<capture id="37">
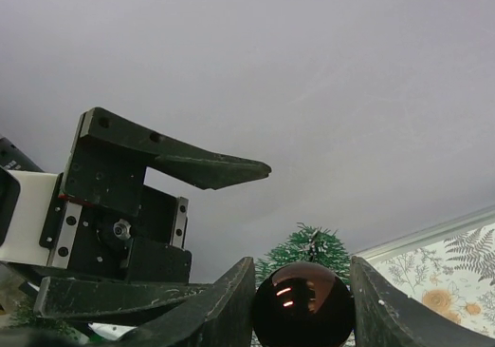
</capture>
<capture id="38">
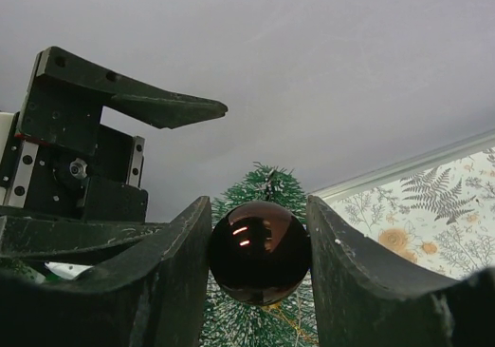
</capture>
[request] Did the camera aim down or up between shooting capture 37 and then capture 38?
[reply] Down.
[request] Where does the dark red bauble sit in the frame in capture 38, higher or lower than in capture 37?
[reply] Higher.
